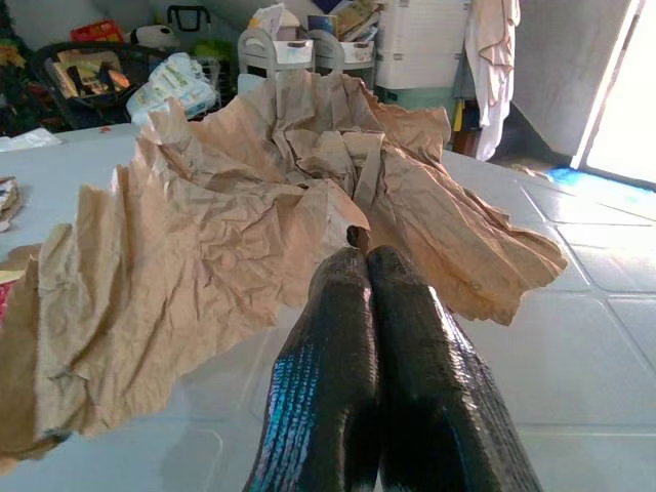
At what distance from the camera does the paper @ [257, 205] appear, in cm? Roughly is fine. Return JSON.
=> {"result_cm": 14}
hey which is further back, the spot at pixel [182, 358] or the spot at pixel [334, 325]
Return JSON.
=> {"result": "spot at pixel [182, 358]"}
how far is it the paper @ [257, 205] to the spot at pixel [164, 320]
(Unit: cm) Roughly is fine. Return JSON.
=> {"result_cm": 5}
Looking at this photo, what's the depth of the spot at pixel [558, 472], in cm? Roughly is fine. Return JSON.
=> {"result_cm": 18}
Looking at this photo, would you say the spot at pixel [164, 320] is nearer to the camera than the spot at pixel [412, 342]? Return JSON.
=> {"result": false}
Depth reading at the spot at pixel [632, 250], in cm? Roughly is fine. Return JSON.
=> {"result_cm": 36}
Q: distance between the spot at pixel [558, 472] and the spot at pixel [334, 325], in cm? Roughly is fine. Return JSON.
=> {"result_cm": 17}
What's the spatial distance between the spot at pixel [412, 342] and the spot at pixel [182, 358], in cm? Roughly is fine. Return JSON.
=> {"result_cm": 9}
